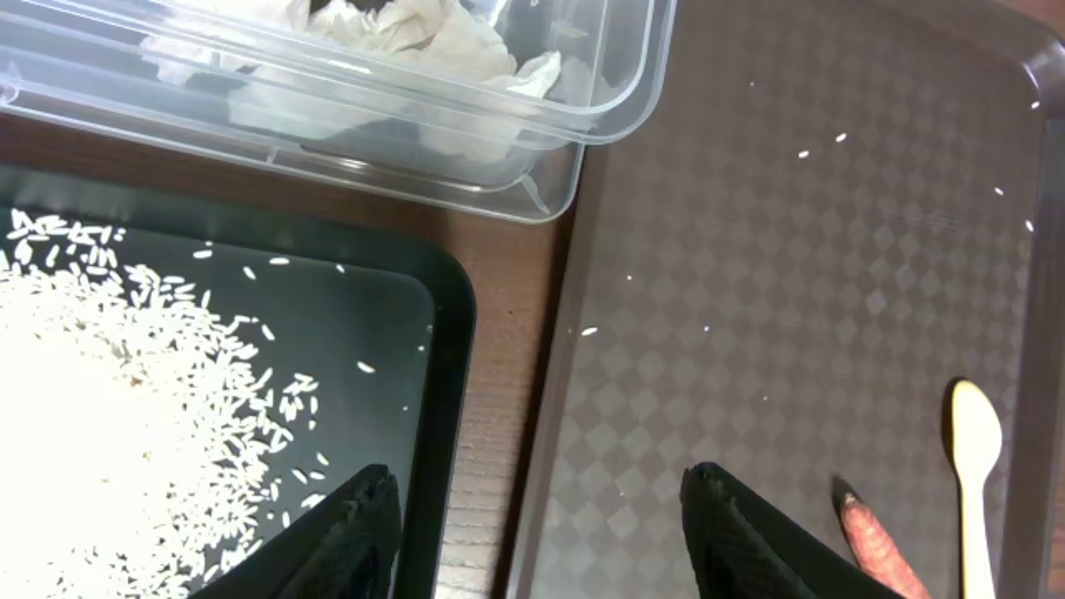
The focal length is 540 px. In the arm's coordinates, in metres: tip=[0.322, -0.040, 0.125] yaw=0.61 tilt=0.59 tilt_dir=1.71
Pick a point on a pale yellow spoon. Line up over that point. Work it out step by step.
Pale yellow spoon: pixel (974, 418)
Where the gripper would land: (443, 404)
Gap right in the image ~ 0.288 m
Gap up in the image ~ -0.016 m
Image right, in the arm's axes = (cos(yaw), sin(yaw)) = (cos(0.61), sin(0.61)) = (0.820, 0.573)
Image up, in the arm's axes = (-sin(yaw), cos(yaw)) = (-0.573, 0.820)
Move = gap right * image right + gap up * image up = 0.288 * (0.820, 0.573) + (-0.016) * (-0.573, 0.820) = (0.245, 0.152) m
Goal = tip + move = (0.322, -0.040) + (0.245, 0.152) = (0.567, 0.112) m
Distance to move = sqrt(0.245**2 + 0.152**2) = 0.288 m
Lined up to begin with (within 0.02 m)? 0.288 >= 0.02, so no
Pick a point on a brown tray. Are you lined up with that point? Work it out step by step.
Brown tray: pixel (816, 272)
Where the gripper would land: (443, 404)
Gap right in the image ~ 0.188 m
Gap up in the image ~ 0.061 m
Image right, in the arm's axes = (cos(yaw), sin(yaw)) = (cos(0.61), sin(0.61)) = (0.820, 0.573)
Image up, in the arm's axes = (-sin(yaw), cos(yaw)) = (-0.573, 0.820)
Move = gap right * image right + gap up * image up = 0.188 * (0.820, 0.573) + 0.061 * (-0.573, 0.820) = (0.119, 0.158) m
Goal = tip + move = (0.322, -0.040) + (0.119, 0.158) = (0.441, 0.118) m
Distance to move = sqrt(0.119**2 + 0.158**2) = 0.198 m
Lined up (within 0.02 m)? 0.198 >= 0.02, so no
